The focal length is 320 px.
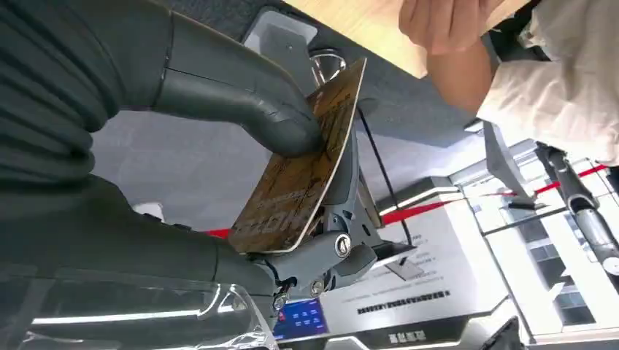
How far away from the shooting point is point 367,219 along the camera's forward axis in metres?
1.161

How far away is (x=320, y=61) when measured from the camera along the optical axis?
1736 millimetres

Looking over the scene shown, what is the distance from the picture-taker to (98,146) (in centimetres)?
179.1

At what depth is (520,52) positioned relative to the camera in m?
0.793
